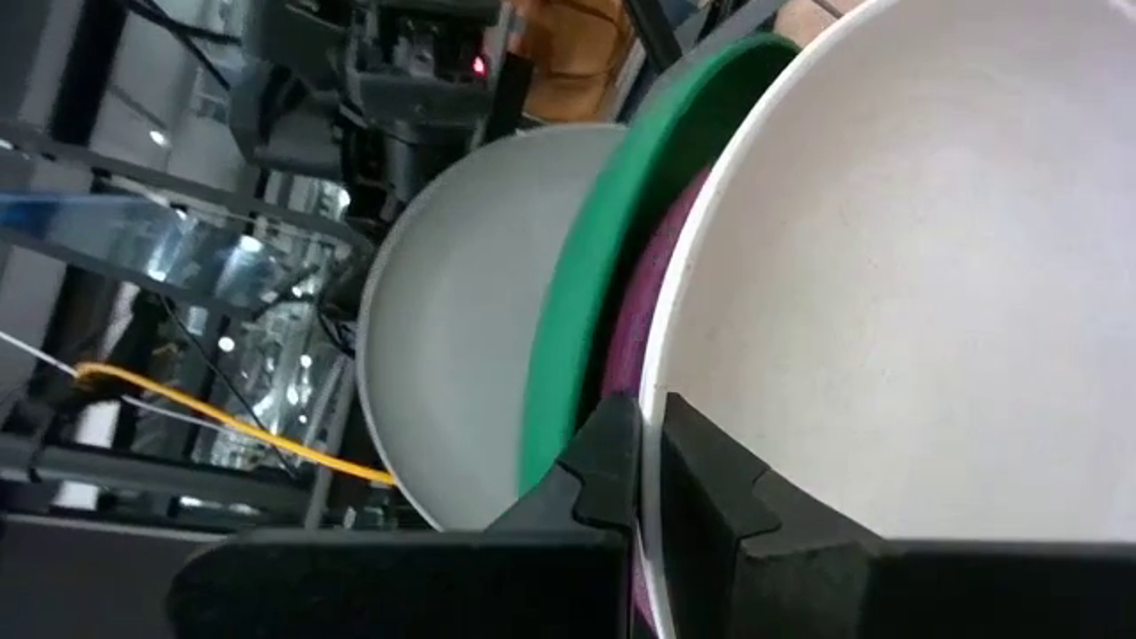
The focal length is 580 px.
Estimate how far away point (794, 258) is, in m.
0.133
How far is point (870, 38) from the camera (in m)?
0.114
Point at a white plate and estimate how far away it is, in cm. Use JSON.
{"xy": [458, 277], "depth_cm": 33.6}
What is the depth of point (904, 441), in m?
0.147
